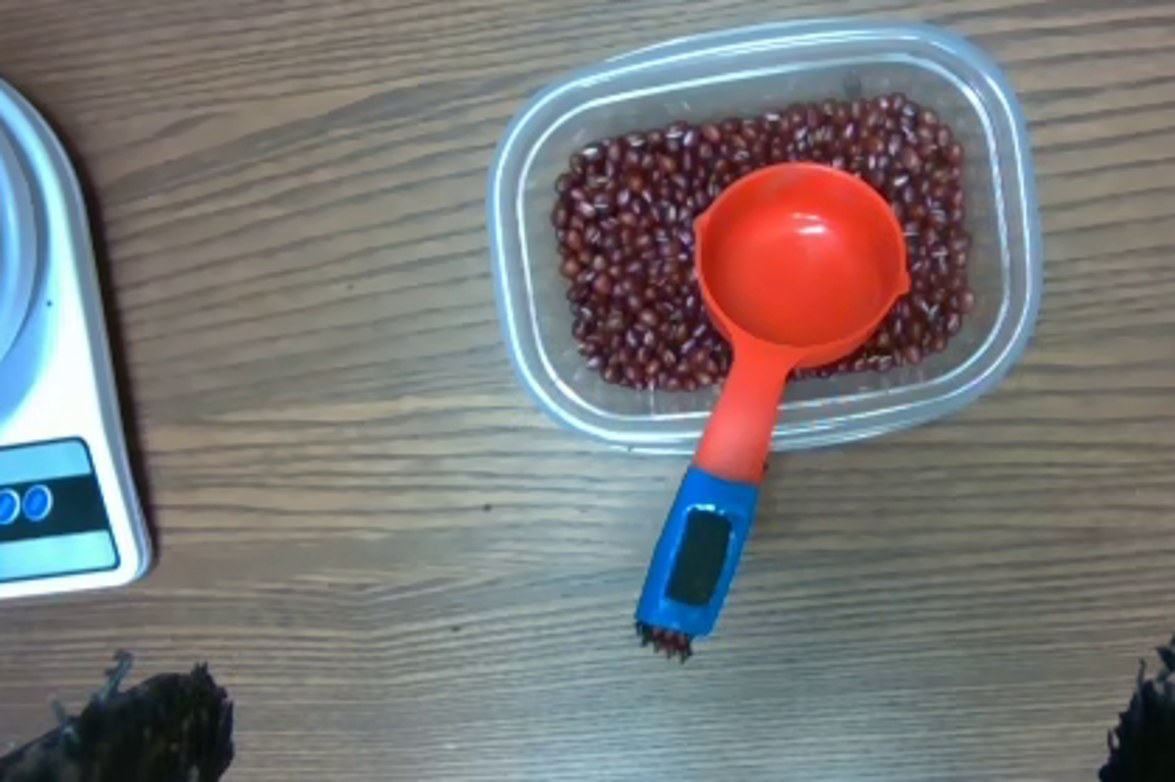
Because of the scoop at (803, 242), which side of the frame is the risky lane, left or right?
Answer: right
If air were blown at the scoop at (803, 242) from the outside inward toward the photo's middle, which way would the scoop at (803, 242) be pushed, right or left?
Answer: left
